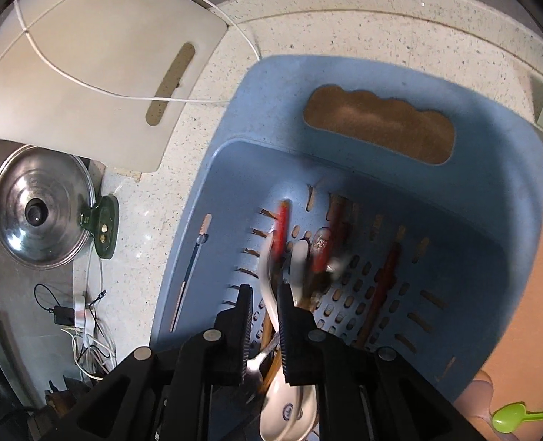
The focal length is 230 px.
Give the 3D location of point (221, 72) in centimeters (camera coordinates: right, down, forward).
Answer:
(-6.6, -20.4, 26.1)

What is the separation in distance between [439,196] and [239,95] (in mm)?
123

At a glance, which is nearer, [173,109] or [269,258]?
[269,258]

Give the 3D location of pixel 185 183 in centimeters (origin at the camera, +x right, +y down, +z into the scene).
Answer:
(-10.4, -4.7, 26.4)

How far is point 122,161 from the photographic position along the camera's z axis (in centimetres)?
25.6

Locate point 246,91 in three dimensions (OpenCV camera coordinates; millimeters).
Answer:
(-15, -80, 125)

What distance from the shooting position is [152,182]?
308 mm

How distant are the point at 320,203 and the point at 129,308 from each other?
365 millimetres

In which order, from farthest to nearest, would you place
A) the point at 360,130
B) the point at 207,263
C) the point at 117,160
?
the point at 117,160, the point at 207,263, the point at 360,130

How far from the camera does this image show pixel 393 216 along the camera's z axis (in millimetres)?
123

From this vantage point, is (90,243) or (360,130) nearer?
(360,130)

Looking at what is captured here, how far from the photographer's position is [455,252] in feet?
0.335

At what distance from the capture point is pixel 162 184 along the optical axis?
292mm

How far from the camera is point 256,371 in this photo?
0.156m

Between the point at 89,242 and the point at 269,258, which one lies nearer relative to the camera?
the point at 269,258

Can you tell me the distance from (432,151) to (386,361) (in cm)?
8.1

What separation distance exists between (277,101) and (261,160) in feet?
0.129

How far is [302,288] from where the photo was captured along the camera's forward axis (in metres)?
0.162

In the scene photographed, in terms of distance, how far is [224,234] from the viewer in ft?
0.537

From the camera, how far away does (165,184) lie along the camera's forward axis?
0.286 meters

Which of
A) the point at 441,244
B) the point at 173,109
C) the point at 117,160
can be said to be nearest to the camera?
the point at 441,244

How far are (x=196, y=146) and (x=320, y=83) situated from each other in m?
0.200

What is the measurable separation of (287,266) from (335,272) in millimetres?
38
